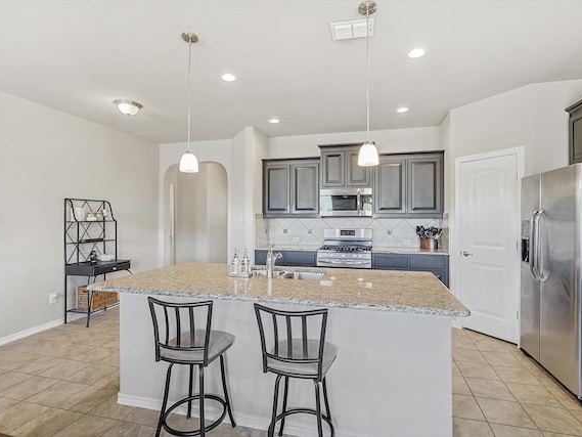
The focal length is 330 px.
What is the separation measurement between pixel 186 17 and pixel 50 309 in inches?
146

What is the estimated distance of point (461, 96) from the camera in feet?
11.5

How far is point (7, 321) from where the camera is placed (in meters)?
3.54

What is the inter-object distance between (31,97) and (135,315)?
292 centimetres

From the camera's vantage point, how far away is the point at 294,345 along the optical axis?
187cm

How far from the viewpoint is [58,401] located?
2414mm

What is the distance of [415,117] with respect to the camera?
4.25m

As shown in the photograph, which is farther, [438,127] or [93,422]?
[438,127]

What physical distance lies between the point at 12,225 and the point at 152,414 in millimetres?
2735

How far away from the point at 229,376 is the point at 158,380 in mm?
548

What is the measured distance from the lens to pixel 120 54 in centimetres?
267

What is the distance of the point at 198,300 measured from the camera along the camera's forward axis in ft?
7.14

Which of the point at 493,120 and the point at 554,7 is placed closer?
the point at 554,7

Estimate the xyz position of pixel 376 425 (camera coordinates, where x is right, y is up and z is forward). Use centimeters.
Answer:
(50, -119, 188)

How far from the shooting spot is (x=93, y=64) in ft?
9.30

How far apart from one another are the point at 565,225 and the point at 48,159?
17.1 ft

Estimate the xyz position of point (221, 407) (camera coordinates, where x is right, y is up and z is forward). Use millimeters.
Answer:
(-464, -1268, 2205)

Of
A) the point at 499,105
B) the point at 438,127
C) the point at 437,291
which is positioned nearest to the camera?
the point at 437,291

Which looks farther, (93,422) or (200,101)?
(200,101)

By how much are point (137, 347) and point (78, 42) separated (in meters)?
2.29

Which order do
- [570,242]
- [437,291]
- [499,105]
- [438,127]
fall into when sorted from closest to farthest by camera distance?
[437,291] → [570,242] → [499,105] → [438,127]

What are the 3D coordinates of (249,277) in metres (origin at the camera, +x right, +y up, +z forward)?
(-0.30, -0.43, 2.37)

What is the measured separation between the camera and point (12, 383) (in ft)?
8.78
